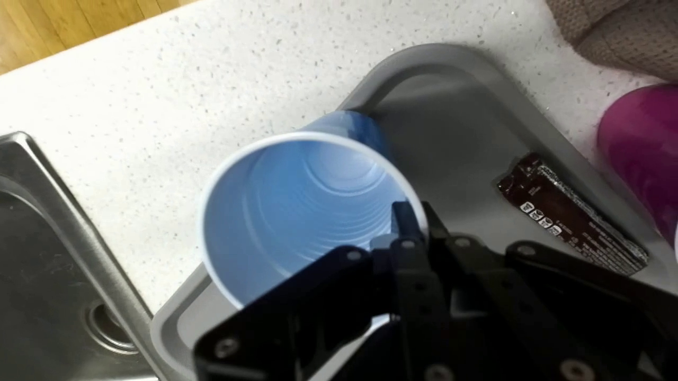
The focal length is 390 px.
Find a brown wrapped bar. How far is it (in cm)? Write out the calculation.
Pixel: (572, 215)
Opposite edges: (511, 167), (631, 274)
Size in the image = sqrt((631 - 511)^2 + (274 - 167)^2) = 161 px
True size ≈ 11.8 cm
Distance = focal length * true size / size in the image = 390 * 11.8 / 161 = 28.6 cm
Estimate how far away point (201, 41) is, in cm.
27.0
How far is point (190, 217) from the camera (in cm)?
33.9
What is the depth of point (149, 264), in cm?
36.9
